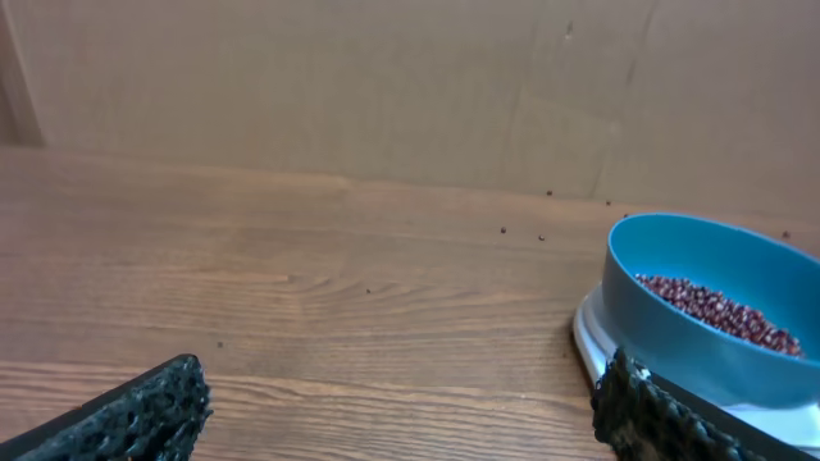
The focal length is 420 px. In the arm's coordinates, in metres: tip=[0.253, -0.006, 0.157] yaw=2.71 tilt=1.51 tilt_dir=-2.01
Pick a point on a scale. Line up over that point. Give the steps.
Scale: at (789, 424)
Where the gripper would land: below the picture
Error right in the picture ≈ 0.272 m
Error up in the picture ≈ 0.111 m
Picture right, in the arm's axes = (cos(yaw), sin(yaw)) = (cos(2.71), sin(2.71)) = (-0.908, 0.418)
Picture up, in the arm's axes = (-sin(yaw), cos(yaw)) = (-0.418, -0.908)
Move = error right × picture right + error up × picture up = 0.272 × (-0.908, 0.418) + 0.111 × (-0.418, -0.908) = (-0.293, 0.013) m
Goal = tip + move = (0.253, -0.006) + (-0.293, 0.013) = (-0.040, 0.007) m
Length of the move = √((-0.293)² + 0.013²) = 0.293 m
Already lined up (within 0.02 m)? 0.293 ≥ 0.02, so no
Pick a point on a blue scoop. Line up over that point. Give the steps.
Blue scoop: at (673, 245)
Where the gripper would land: below the picture
Error right in the picture ≈ 0.239 m
Error up in the picture ≈ 0.240 m
Picture right, in the arm's axes = (cos(yaw), sin(yaw)) = (cos(2.71), sin(2.71)) = (-0.908, 0.418)
Picture up, in the arm's axes = (-sin(yaw), cos(yaw)) = (-0.418, -0.908)
Move = error right × picture right + error up × picture up = 0.239 × (-0.908, 0.418) + 0.240 × (-0.418, -0.908) = (-0.317, -0.118) m
Goal = tip + move = (0.253, -0.006) + (-0.317, -0.118) = (-0.064, -0.124) m
Length of the move = √((-0.317)² + (-0.118)²) = 0.338 m
Already lined up (within 0.02 m)? 0.338 ≥ 0.02, so no
